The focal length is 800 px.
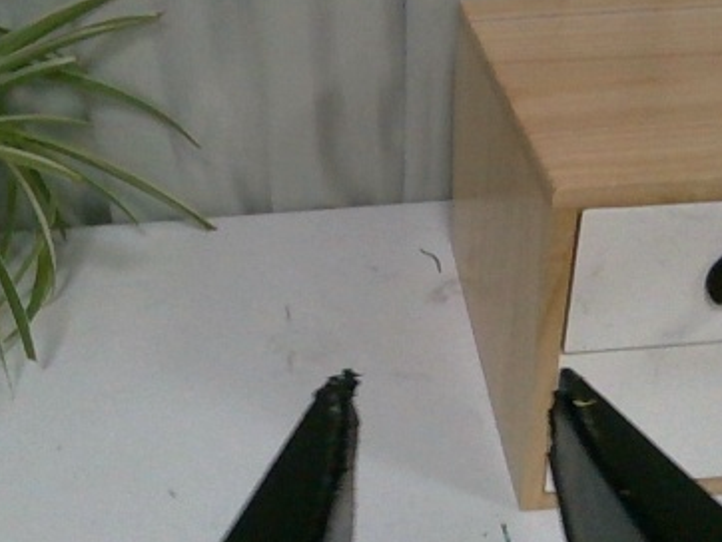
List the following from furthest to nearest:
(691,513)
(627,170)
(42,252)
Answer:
(42,252), (627,170), (691,513)

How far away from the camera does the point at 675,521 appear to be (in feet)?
0.243

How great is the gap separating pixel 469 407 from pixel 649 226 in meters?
0.211

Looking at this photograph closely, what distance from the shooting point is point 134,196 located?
2.188ft

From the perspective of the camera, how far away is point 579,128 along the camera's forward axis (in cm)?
36.1

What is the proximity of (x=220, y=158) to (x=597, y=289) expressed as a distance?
39.3cm

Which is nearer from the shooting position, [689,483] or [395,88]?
[689,483]

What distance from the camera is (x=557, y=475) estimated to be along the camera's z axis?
3.94 inches

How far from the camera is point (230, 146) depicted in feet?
2.146

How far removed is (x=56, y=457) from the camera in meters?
0.486

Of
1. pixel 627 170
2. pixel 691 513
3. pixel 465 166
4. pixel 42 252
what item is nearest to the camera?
pixel 691 513

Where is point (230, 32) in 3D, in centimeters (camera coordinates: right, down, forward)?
(-10.0, -18.3, 59.6)

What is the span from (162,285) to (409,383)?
213 millimetres

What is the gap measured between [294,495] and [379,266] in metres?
0.552

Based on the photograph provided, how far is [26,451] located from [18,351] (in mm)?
93

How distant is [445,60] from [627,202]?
1.008 ft

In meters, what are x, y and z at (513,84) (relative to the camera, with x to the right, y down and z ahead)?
(0.079, -0.097, 0.405)

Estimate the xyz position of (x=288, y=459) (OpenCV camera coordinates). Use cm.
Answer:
(-0.7, 1.9, 8.4)

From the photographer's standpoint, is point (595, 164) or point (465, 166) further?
point (465, 166)

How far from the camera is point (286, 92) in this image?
62.2 centimetres

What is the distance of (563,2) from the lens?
505 millimetres

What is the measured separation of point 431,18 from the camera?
22.72 inches

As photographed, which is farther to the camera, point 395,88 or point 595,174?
point 395,88
